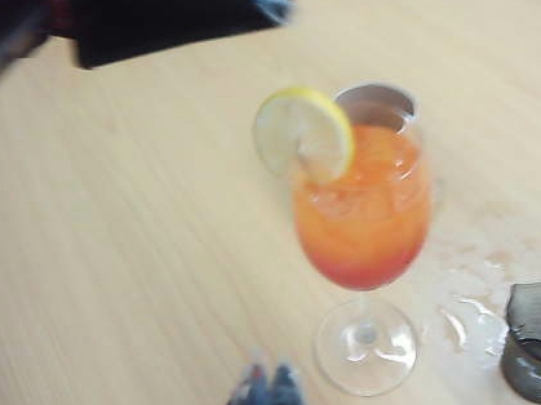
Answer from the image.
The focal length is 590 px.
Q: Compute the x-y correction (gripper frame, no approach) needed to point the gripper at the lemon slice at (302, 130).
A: In the end effector's frame, pointing the fingers straight at the lemon slice at (302, 130) calls for a shift of 0.007 meters to the left and 0.067 meters down.
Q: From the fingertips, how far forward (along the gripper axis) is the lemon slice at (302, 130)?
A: The approach depth from the fingertips to the lemon slice at (302, 130) is about 0.197 meters.
